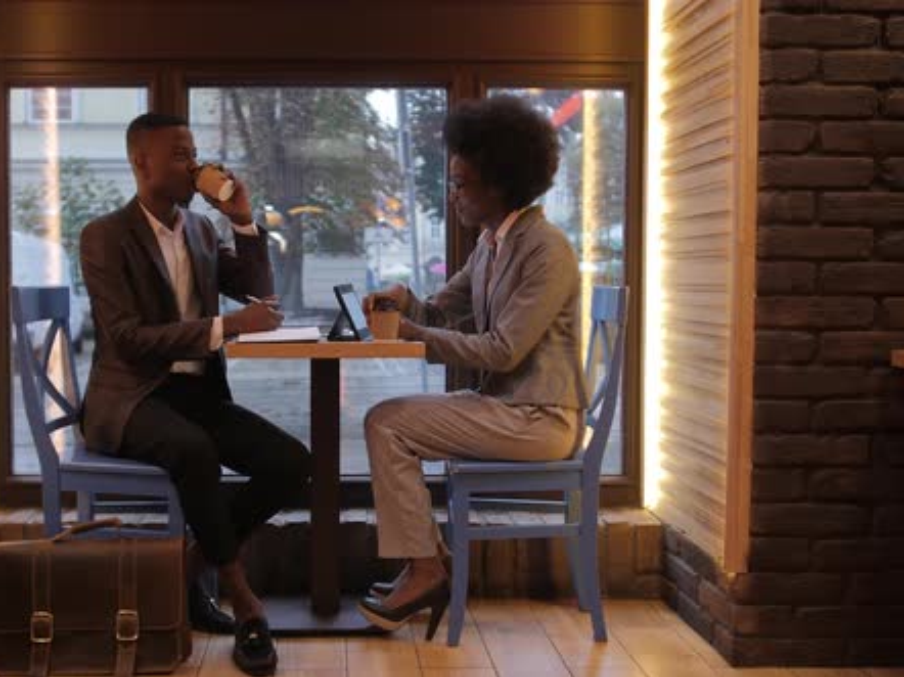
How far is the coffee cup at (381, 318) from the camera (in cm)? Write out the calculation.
Endpoints: (383, 297), (383, 339)
Physical size ≈ 11.3 cm
Size in the image = 339 - 297 = 42 px
Focal length ≈ 1160 px
Depth = focal length × physical size / size in the image = 1160 × 11.3 / 42 = 312.1 cm
